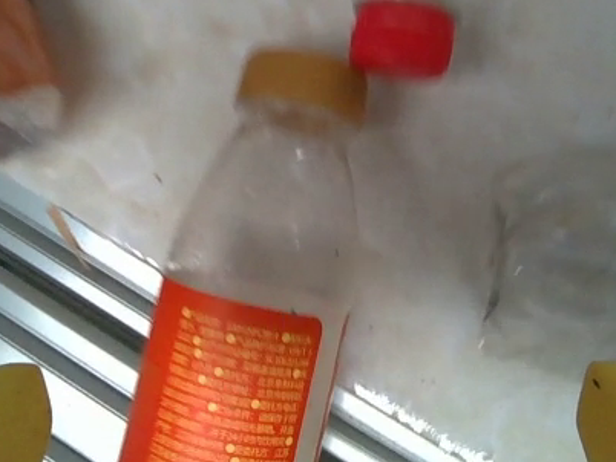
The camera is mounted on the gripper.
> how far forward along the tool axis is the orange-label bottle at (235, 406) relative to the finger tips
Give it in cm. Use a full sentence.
Along where the gripper points, the separation between its tips and the orange-label bottle at (235, 406) is 4.3cm.
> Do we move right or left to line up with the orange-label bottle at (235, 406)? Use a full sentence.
Relative to my fingers, the orange-label bottle at (235, 406) is on my left.
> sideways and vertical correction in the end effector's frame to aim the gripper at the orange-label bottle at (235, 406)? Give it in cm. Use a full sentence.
In the gripper's own frame, pointing the fingers straight at the orange-label bottle at (235, 406) calls for a shift of 2.0cm to the left and 5.0cm down.
